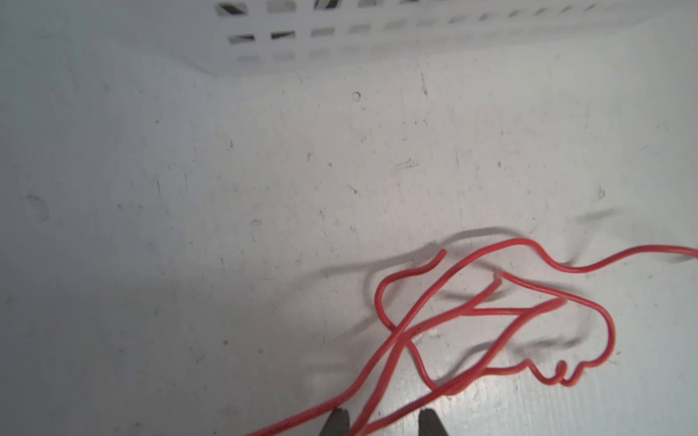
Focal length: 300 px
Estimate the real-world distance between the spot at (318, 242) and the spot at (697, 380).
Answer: Roughly 208 mm.
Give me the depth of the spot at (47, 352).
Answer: Depth: 99 mm.
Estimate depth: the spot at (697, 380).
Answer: Around 137 mm.
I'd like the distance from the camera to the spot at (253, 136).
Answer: Its depth is about 119 mm.
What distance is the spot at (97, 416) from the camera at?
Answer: 97 mm.
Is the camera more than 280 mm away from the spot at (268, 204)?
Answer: nope
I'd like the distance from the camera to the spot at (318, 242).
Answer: 116 mm or so.
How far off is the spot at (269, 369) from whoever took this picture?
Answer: That's 106 mm.
